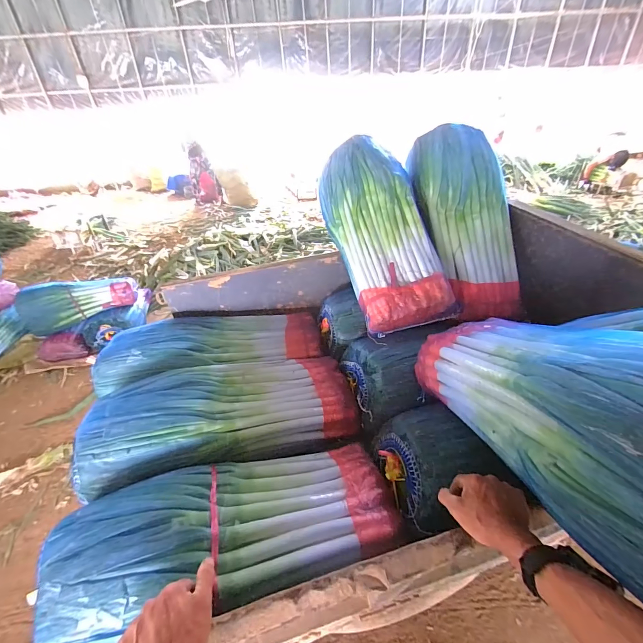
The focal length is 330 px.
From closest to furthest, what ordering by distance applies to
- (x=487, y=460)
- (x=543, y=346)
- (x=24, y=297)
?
(x=543, y=346) < (x=487, y=460) < (x=24, y=297)

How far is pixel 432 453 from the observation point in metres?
0.646

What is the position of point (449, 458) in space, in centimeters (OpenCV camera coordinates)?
(24.4, 26.1, 62.2)

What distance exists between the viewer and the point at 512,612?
3.666 feet

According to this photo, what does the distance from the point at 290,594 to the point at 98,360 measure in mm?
844

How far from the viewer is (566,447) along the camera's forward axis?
0.399m

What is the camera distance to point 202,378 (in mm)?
863

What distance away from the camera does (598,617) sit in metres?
0.300

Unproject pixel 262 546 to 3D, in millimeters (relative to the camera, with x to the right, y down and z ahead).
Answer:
(-107, 406, 586)

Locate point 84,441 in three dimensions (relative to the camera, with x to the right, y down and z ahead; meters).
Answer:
(-0.528, 0.268, 0.723)

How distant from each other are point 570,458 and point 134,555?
2.204ft

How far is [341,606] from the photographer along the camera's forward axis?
656 millimetres

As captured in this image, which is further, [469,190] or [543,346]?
[469,190]

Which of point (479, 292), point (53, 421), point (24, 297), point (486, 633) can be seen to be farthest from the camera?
point (24, 297)

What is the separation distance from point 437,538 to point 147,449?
59.9 centimetres

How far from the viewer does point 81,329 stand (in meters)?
2.082

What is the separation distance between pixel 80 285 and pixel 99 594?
2.002m

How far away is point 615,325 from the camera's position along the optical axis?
0.643 m

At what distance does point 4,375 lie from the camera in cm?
200.2

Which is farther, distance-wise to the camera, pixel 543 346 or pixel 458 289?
pixel 458 289

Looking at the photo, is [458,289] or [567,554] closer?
[567,554]

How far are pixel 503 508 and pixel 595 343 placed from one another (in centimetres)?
26.5

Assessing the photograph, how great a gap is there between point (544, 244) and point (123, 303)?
7.570ft
